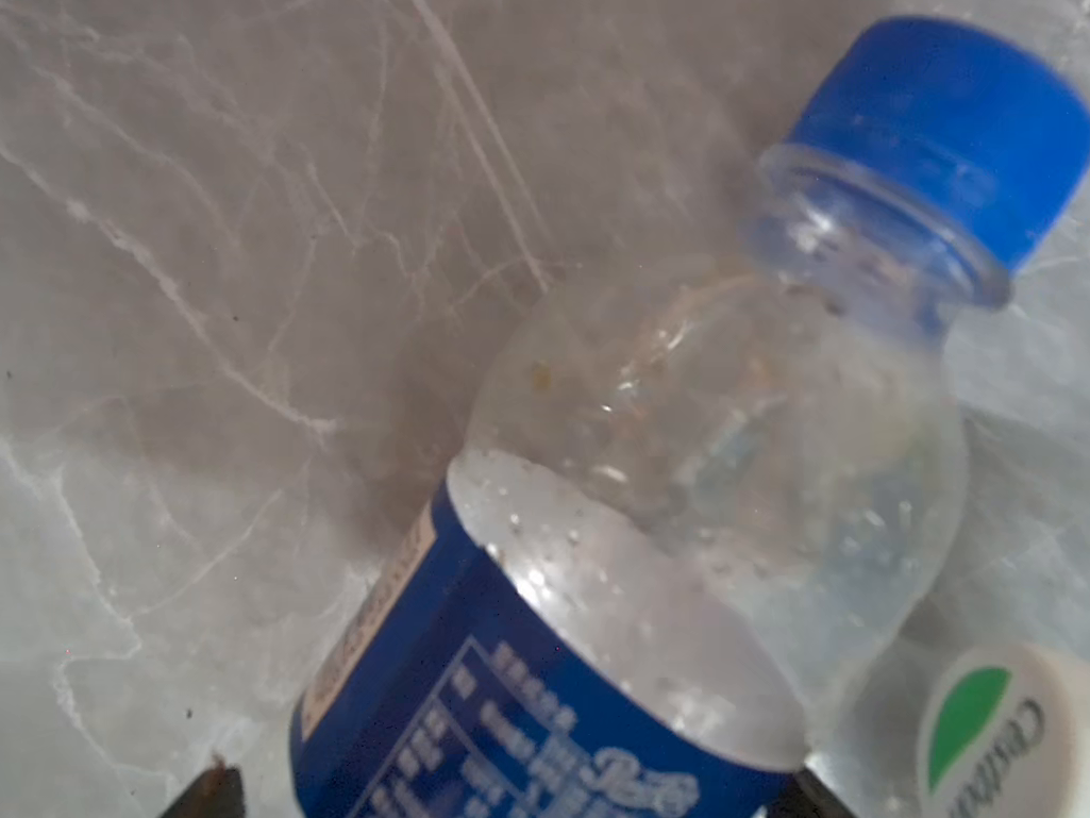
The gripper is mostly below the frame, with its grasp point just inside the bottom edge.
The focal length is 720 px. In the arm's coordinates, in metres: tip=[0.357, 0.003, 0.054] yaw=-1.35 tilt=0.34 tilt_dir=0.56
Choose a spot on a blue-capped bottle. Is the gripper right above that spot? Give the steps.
Blue-capped bottle: pixel (649, 735)
Going straight down, the gripper lands at: (500, 816)
Gap right in the image ≈ 0.018 m
Gap up in the image ≈ 0.020 m
Image right, in the arm's axes = (cos(yaw), sin(yaw)) = (cos(-1.35), sin(-1.35)) = (0.219, -0.976)
Image up, in the arm's axes = (-sin(yaw), cos(yaw)) = (0.976, 0.219)
Move = gap right · image right + gap up · image up = 0.018 · (0.219, -0.976) + 0.020 · (0.976, 0.219) = (0.023, -0.013) m
Goal = tip + move = (0.357, 0.003) + (0.023, -0.013) = (0.380, -0.010) m
Length of the move = √(0.023² + (-0.013)²) = 0.026 m
Lined up (within 0.02 m)? 0.026 ≥ 0.02, so no
